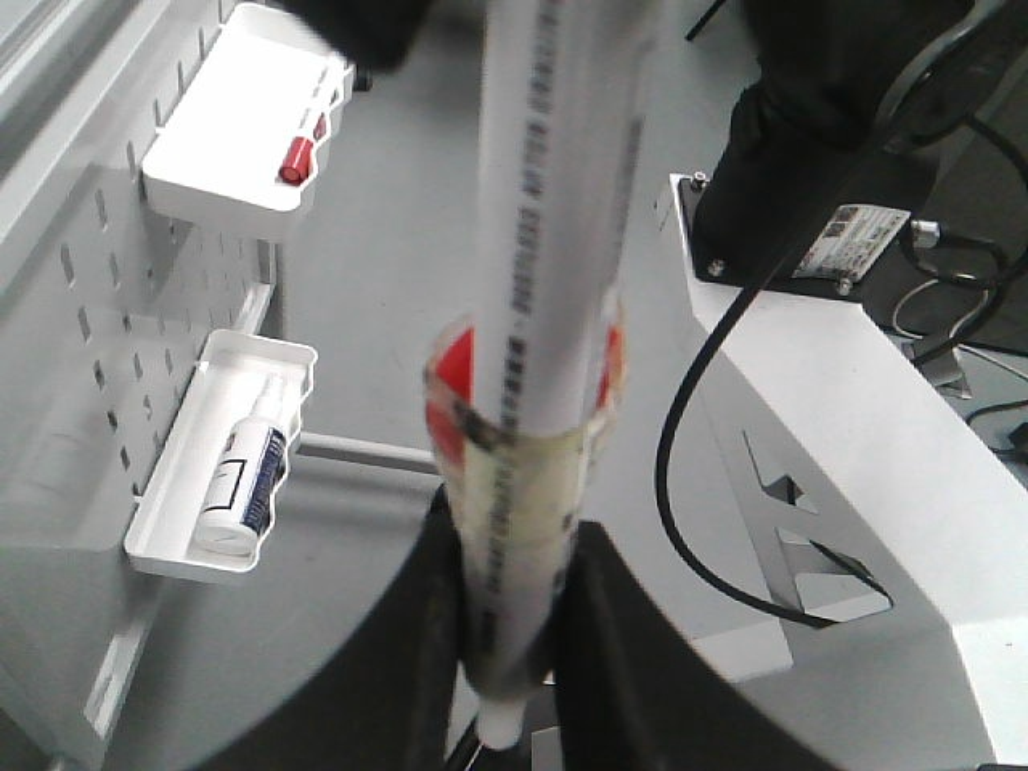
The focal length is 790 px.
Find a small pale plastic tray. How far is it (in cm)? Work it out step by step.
Pixel: (212, 161)
Opposite edges: (186, 93), (323, 166)
Span in pixels = √((323 − 186)² + (166 − 93)²) = 155 px
Actual span ≈ 9.1 cm
Depth = focal length × actual span ÷ span in pixels = 790 × 9.1 ÷ 155 = 46.4 cm
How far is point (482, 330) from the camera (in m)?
0.077
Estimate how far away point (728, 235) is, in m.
0.405
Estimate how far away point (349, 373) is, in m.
1.261
